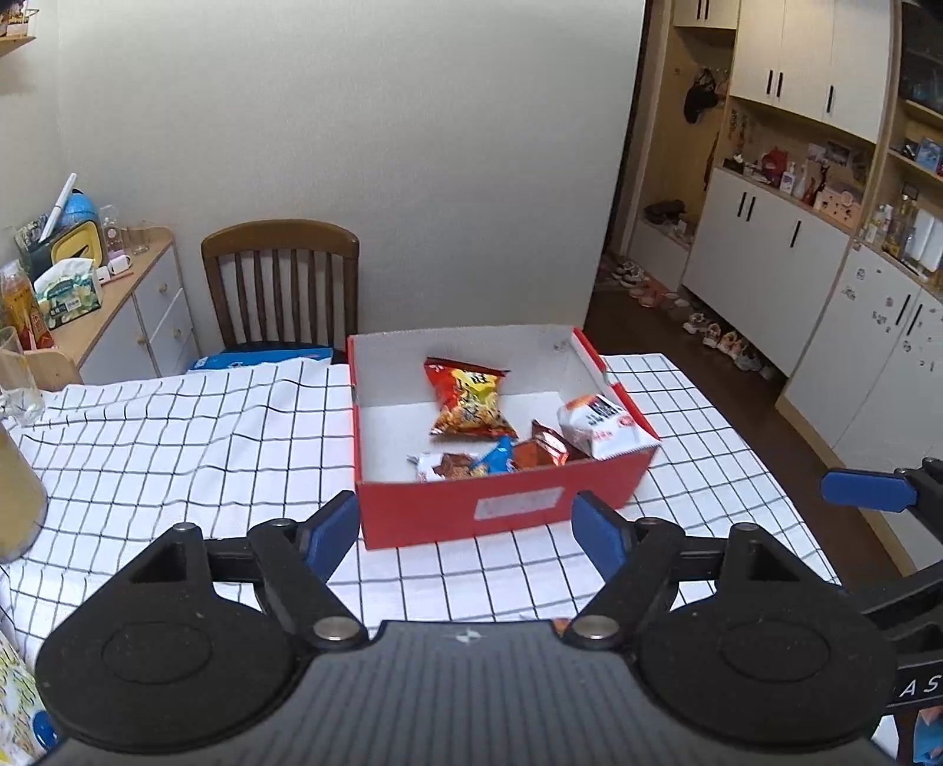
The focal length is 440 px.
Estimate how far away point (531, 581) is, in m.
0.380
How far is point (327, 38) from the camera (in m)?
0.744
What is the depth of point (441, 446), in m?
0.501
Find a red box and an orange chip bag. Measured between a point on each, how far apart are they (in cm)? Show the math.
Red box: pixel (551, 363), depth ≈ 56.1 cm
Orange chip bag: pixel (466, 389), depth ≈ 49.2 cm
Difference across the image ≈ 11.5 cm
Depth difference = 56.1 − 49.2 = 6.9 cm
Distance = √(difference across the image² + depth difference²) = √(11.5² + 6.9²) = 13.4 cm
